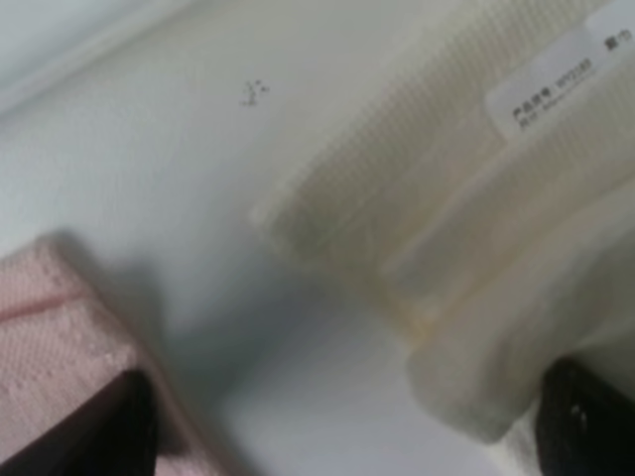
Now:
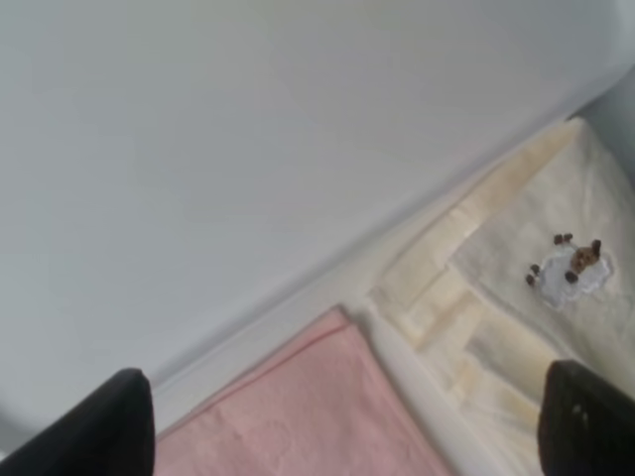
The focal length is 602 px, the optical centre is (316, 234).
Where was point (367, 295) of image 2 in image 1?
[146, 211]
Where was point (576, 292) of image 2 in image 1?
out of view
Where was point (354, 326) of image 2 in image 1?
[108, 294]
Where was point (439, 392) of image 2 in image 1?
[338, 461]
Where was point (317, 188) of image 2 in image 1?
out of view
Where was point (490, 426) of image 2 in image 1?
out of view
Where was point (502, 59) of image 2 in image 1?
out of view
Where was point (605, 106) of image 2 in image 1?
out of view
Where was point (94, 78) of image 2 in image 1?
out of view
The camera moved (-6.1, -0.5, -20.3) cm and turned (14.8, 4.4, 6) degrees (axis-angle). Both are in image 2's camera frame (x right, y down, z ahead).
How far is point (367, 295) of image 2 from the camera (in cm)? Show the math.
In image 1: (146, 211)
Lens distortion: small
Corrected for the turn = (146, 211) rotated by (-14.8, -4.4, -6) degrees = (96, 392)
Disparity in x = 96 - 367 = -271 px
Pixels from centre = 96 - 316 = -220 px
Depth = (focal length × move right - pixels from centre × move ahead) / disparity = (602 × (-6.1) - (-220) × (-20.3)) / (-271) = (-3672.2 - 4466) / (-271) = -8138.2 / (-271) = 30.0 cm
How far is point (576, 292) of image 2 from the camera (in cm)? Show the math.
In image 1: out of view, so can't triangulate
Depth ≈ 31.8 cm
